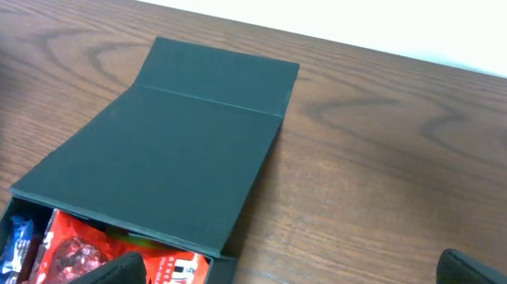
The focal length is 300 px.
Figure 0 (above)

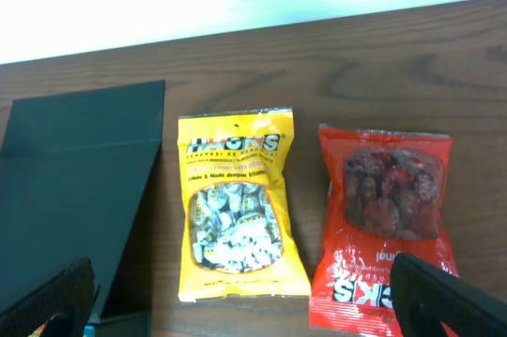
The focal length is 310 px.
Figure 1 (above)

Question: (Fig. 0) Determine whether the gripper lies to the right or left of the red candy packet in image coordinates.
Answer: Right.

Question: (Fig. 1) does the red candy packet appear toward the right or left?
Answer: Right.

